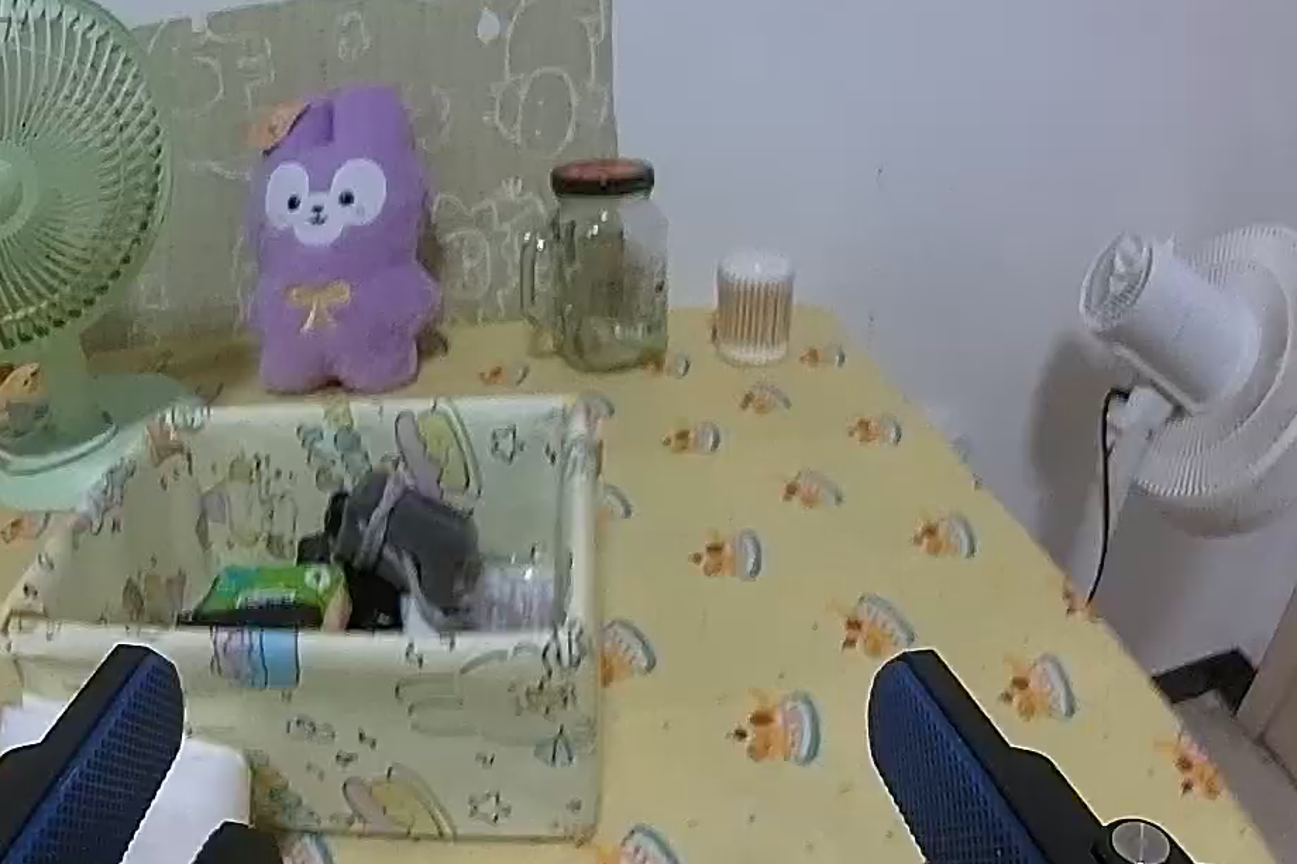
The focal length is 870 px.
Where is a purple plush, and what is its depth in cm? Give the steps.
Position in the image: (341, 265)
Edge pixels: (251, 239), (422, 239)
Size in the image = 422 − 251 = 171 px
Actual size ≈ 12.6 cm
Distance = focal length × actual size ÷ size in the image = 870 × 12.6 ÷ 171 = 64.1 cm
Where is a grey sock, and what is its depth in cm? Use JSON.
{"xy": [419, 526], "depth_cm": 33.0}
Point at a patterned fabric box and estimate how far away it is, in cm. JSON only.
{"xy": [447, 716], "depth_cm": 24.6}
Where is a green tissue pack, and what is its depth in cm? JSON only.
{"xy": [271, 594], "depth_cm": 31.1}
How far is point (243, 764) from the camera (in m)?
0.239
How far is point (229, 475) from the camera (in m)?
0.384
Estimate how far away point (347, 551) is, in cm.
33.4
